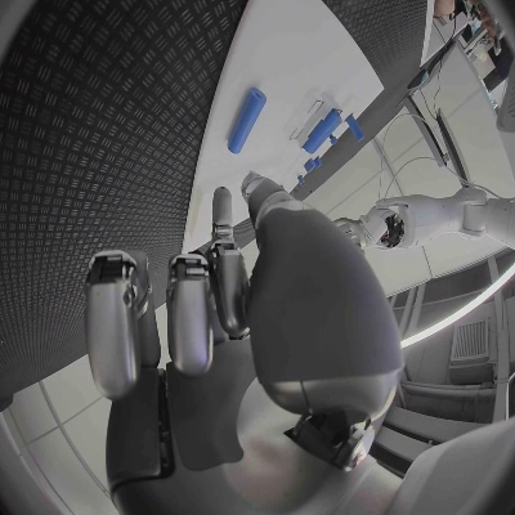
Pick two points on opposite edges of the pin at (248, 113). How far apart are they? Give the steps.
True span ≈ 4.6 cm
Opposite edges: (230, 150), (260, 91)
Span in the image = sqrt((260 - 230)^2 + (150 - 91)^2) = 66 px
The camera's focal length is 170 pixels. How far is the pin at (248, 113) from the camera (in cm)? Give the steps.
Distance = focal length * true span / span in the image = 170 * 4.6 / 66 = 11.8 cm
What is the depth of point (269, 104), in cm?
13.8
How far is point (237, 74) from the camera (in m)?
0.092
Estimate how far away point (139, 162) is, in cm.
10.5
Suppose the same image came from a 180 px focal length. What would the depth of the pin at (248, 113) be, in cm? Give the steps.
Distance = focal length * true span / span in the image = 180 * 4.6 / 66 = 12.5 cm
